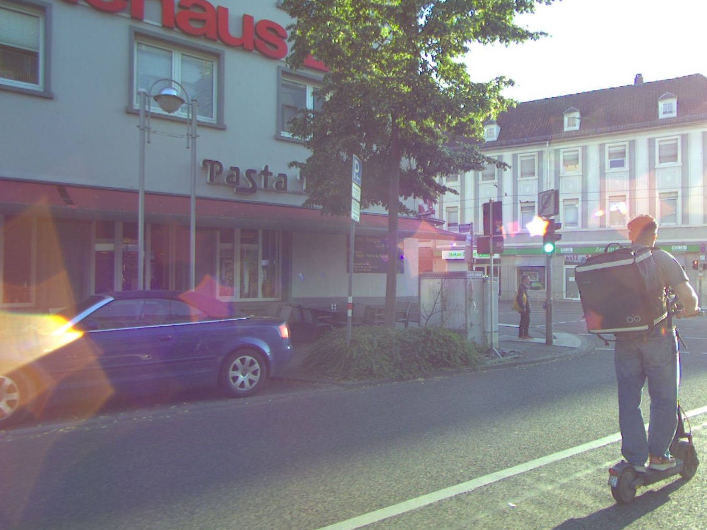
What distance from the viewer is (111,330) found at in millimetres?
5800

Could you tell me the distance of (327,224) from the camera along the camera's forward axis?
1073 centimetres

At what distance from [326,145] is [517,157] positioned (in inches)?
1222

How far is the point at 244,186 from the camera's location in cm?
1155

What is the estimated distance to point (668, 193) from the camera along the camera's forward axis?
33.6 metres

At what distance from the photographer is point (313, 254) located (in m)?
12.8

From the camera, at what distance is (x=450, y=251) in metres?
39.9

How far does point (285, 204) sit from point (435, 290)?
3962 mm

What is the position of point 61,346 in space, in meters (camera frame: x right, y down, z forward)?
(-3.14, 0.84, 5.47)

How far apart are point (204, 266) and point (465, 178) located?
32006mm

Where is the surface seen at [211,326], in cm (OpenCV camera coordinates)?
(-179, 75, 645)

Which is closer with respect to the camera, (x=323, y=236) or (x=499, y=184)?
(x=323, y=236)

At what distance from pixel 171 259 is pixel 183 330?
5049 millimetres

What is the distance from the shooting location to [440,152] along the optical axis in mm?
9976

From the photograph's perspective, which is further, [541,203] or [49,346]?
[541,203]

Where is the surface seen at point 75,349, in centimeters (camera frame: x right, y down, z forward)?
(-303, 88, 553)

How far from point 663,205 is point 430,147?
99.8ft

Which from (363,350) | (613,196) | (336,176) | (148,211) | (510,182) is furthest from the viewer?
(510,182)

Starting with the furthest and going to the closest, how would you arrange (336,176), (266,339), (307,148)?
(307,148)
(336,176)
(266,339)

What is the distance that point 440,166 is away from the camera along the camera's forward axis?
10805mm

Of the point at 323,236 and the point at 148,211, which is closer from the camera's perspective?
the point at 148,211

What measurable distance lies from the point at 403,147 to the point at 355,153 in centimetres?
132

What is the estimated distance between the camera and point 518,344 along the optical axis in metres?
11.4
